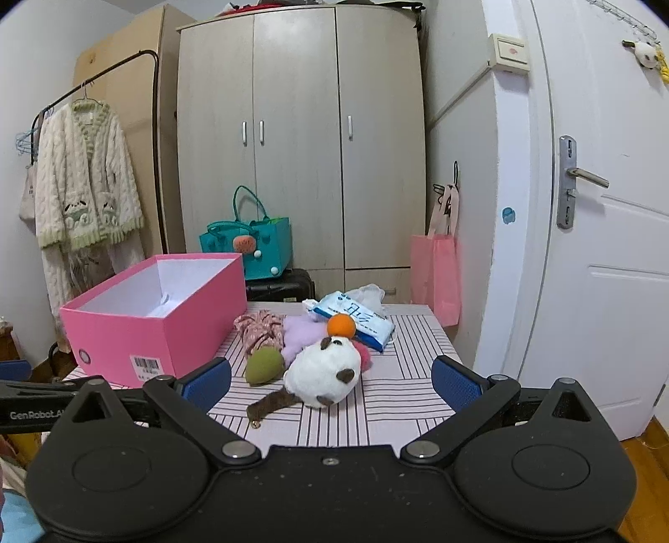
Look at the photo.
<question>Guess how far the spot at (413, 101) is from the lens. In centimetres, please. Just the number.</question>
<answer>105</answer>
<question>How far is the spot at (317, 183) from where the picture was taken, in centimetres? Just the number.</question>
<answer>117</answer>
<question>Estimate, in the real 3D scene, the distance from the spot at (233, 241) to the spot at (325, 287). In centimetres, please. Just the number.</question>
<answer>46</answer>
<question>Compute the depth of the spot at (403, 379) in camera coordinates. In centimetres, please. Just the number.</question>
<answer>37</answer>
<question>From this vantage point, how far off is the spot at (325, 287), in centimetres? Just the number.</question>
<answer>132</answer>
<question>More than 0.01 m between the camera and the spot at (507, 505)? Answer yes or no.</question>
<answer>yes</answer>
